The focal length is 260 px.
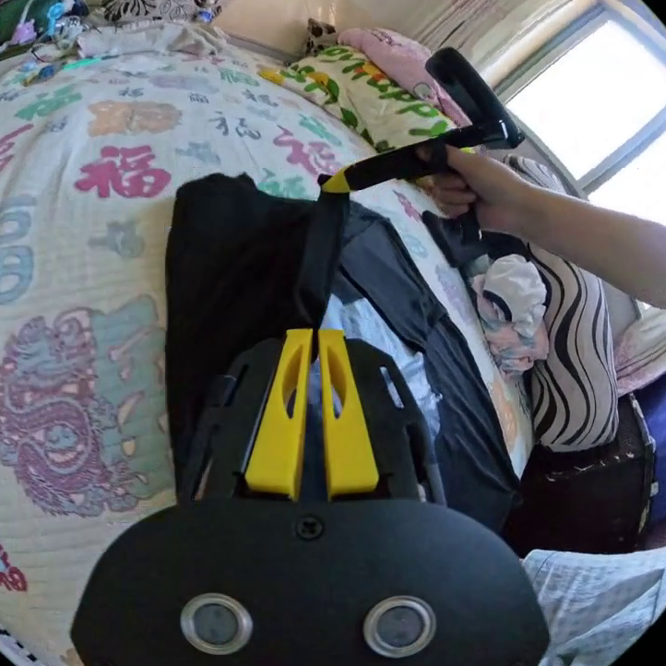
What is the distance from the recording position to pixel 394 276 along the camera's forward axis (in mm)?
412

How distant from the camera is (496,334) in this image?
1.905 ft

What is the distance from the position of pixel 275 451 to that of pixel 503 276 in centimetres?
70.2

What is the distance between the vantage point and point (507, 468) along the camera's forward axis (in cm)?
40.2

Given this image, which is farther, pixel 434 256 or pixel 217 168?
pixel 434 256

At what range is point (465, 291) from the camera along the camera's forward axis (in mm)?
628

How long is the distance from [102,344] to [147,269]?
0.085 m

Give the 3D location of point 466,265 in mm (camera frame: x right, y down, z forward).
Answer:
(375, -186, 658)

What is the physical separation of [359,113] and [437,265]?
68.4cm

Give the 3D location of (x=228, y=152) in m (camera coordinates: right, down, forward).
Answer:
(-0.167, -0.294, 0.338)

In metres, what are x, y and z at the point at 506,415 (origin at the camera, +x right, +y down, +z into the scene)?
(0.397, 0.188, 0.501)

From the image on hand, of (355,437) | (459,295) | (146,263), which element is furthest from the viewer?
(459,295)

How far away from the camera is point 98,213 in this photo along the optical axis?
188mm

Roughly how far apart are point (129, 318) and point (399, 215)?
1.948 ft

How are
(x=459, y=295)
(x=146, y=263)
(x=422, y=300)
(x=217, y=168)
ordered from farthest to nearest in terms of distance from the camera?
(x=459, y=295), (x=422, y=300), (x=217, y=168), (x=146, y=263)

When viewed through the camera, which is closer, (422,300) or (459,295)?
(422,300)

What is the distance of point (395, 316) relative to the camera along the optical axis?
1.207 ft

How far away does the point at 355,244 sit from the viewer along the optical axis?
0.395 m

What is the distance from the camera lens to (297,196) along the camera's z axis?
1.226ft

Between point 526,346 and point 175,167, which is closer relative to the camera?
point 175,167

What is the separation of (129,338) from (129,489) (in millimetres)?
121

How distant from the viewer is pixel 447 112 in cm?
76.7

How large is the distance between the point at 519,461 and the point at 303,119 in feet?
3.415
